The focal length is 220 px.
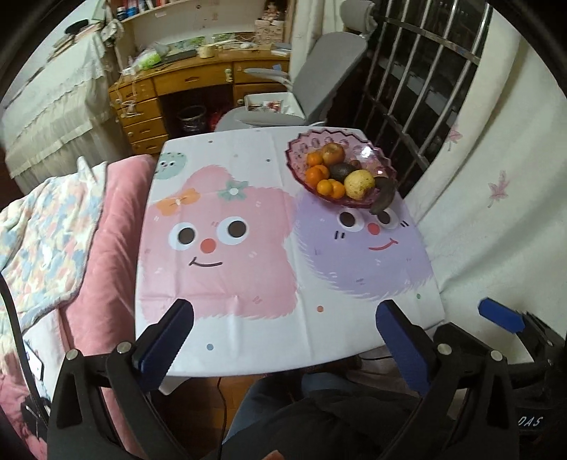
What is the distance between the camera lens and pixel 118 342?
45.9cm

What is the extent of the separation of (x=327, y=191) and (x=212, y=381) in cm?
99.3

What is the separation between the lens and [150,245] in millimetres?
423

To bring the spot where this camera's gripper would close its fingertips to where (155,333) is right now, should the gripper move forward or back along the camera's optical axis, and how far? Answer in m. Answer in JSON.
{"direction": "back", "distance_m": 0.052}

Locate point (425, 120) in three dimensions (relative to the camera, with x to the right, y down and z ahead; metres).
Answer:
(0.447, -0.375, 0.495)

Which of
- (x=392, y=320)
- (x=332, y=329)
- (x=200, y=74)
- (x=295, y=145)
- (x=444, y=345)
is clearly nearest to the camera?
(x=444, y=345)

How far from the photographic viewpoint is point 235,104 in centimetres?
117.1

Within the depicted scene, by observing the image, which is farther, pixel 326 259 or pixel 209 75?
pixel 209 75

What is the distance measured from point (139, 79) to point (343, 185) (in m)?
1.34

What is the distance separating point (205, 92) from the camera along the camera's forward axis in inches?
53.55

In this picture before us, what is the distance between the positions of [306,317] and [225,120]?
101.4cm

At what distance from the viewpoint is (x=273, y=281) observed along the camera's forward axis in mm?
408

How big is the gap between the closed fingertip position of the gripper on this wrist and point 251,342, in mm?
272

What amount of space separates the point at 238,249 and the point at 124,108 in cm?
138.1

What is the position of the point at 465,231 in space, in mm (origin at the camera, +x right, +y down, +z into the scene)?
(369, -17, 326)

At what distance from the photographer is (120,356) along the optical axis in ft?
0.20

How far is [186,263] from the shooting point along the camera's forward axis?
412mm

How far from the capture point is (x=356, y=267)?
1.413 ft

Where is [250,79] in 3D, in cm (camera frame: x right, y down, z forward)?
(-18.7, -94.3, 101.9)

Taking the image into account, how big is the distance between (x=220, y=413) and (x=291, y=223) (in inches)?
38.88

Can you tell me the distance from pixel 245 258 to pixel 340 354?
0.26 m

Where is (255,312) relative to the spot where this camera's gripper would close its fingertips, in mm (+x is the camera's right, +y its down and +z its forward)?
(-48, 97, 248)

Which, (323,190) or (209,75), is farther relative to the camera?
(209,75)

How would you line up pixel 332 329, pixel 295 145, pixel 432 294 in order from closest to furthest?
pixel 332 329, pixel 432 294, pixel 295 145

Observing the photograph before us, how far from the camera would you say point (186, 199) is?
1.591 feet

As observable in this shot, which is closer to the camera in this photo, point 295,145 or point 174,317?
point 174,317

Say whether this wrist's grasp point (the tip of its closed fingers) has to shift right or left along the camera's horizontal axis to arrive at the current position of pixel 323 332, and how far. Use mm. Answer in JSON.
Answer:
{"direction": "right", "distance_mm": 75}
